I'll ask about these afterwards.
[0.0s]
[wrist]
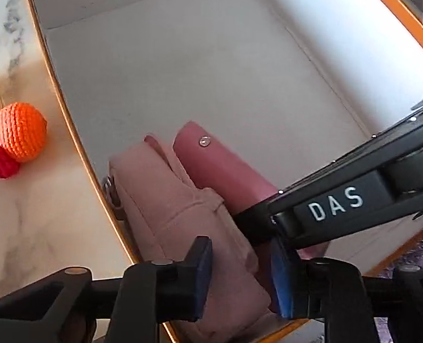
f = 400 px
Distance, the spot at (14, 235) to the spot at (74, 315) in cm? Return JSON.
{"result_cm": 20.0}

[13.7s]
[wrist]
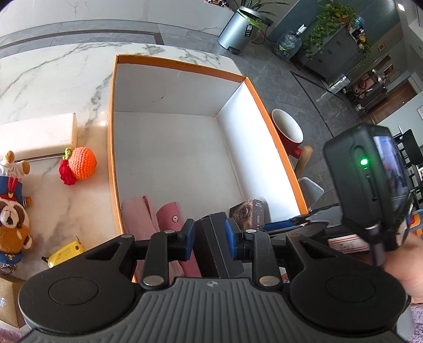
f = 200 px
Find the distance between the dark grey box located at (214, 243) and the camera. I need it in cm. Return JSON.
{"result_cm": 19.9}

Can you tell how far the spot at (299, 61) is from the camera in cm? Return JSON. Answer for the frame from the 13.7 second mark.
{"result_cm": 207.2}

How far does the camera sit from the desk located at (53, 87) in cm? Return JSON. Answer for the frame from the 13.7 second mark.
{"result_cm": 24.0}

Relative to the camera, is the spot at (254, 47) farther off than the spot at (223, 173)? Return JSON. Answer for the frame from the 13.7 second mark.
{"result": true}

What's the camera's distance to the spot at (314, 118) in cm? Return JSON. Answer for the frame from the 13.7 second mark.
{"result_cm": 162.3}

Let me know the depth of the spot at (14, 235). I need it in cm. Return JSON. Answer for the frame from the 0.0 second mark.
{"result_cm": 24.8}

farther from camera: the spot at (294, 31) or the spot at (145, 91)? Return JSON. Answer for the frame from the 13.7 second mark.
{"result": "spot at (294, 31)"}

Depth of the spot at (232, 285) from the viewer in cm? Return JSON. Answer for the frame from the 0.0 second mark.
{"result_cm": 13.9}

